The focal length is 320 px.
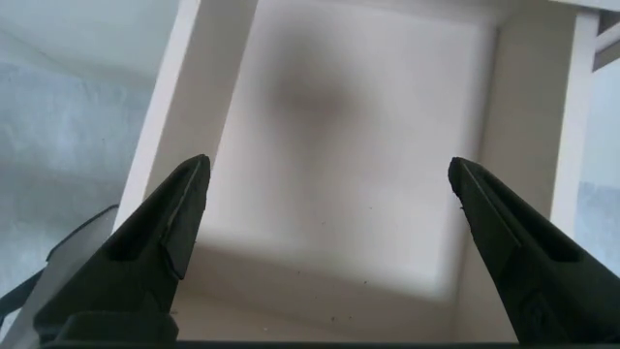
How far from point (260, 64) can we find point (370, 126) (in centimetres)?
16.3

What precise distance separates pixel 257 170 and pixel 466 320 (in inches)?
11.39

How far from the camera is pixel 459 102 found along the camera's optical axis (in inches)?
15.50

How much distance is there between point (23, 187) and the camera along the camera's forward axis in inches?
32.19

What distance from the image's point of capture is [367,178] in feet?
1.278

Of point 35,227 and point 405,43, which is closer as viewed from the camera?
point 405,43

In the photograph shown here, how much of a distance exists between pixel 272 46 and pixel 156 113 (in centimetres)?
19.6

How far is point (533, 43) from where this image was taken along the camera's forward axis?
0.305 metres

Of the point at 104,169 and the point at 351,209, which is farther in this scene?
the point at 104,169

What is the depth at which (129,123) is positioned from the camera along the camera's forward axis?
2.618 feet

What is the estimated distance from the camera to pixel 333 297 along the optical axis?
365 mm

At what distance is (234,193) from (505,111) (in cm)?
31.9

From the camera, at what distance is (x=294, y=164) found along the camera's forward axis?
1.301 feet

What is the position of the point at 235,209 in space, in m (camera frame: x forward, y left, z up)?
(0.387, 0.089, -0.045)

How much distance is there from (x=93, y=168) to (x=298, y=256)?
0.698 metres

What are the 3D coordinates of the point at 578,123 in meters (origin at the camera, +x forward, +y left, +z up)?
(0.249, -0.215, 0.040)

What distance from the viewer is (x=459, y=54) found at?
39.5cm

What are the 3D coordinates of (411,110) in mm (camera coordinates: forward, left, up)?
(398, -130, 80)

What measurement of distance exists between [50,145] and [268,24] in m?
0.749

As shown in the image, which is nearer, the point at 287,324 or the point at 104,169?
the point at 287,324

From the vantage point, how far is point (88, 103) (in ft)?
2.649
